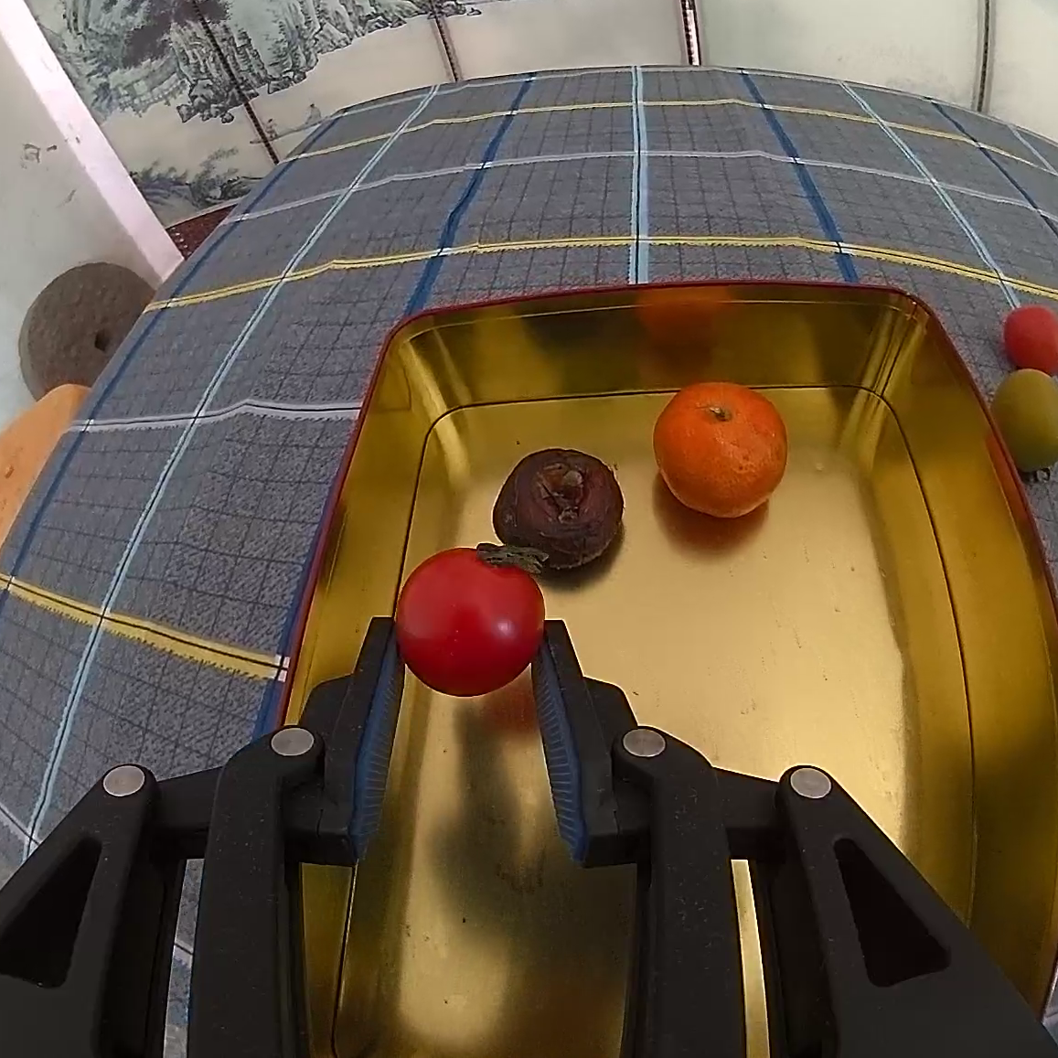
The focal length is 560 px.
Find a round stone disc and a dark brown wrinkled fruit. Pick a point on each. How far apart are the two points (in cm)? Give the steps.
Round stone disc: pixel (80, 328), depth ≈ 118.1 cm
Dark brown wrinkled fruit: pixel (556, 505), depth ≈ 15.5 cm
Difference in the image plane ≈ 111.1 cm
Depth difference = 118.1 − 15.5 = 102.6 cm
Straight-line distance = √(difference in the image plane² + depth difference²) = √(111.1² + 102.6²) = 151.2 cm
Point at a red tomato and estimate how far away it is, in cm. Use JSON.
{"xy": [468, 636], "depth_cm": 10.4}
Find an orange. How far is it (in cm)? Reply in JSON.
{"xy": [719, 447], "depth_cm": 14.0}
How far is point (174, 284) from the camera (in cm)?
36.2
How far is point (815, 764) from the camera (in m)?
0.114
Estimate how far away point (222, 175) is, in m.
1.191
